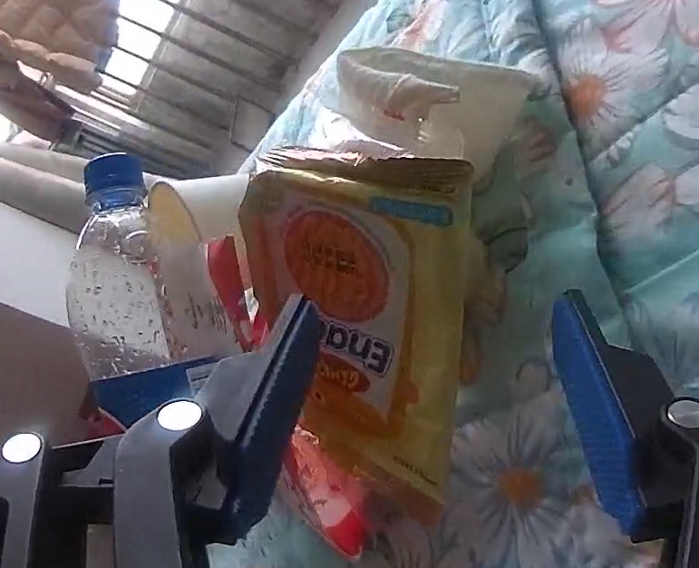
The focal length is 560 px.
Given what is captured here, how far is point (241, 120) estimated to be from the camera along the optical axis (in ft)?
7.26

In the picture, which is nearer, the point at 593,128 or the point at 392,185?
the point at 392,185

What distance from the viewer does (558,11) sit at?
0.20 meters

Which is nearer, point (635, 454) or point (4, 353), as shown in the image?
point (635, 454)

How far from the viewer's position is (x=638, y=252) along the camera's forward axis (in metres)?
0.14

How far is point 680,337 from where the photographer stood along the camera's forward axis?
127mm

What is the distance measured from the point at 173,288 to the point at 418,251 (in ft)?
0.43

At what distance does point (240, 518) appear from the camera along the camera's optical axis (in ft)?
0.25

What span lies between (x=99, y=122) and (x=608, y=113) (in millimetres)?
1903

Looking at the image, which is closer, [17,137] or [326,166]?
[326,166]

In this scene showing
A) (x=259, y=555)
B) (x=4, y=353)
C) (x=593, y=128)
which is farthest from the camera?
(x=4, y=353)

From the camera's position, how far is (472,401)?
0.576ft

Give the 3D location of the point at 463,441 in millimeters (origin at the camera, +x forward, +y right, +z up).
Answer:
(174, 35, -52)

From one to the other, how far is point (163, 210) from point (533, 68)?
17.5 centimetres

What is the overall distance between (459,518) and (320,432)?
56mm

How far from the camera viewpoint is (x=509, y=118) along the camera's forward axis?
185mm

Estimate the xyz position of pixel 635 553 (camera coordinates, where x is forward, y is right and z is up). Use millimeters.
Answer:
(115, 66, -72)

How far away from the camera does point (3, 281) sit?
1185mm

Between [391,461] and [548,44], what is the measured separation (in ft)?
0.55

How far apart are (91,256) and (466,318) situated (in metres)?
0.16

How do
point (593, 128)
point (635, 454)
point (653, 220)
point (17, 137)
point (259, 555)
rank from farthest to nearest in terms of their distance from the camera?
point (17, 137) > point (259, 555) > point (593, 128) > point (653, 220) > point (635, 454)

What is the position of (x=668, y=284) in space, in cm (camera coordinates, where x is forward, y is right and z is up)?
(13.3, 8.5, -0.3)

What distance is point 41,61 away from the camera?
153.3cm
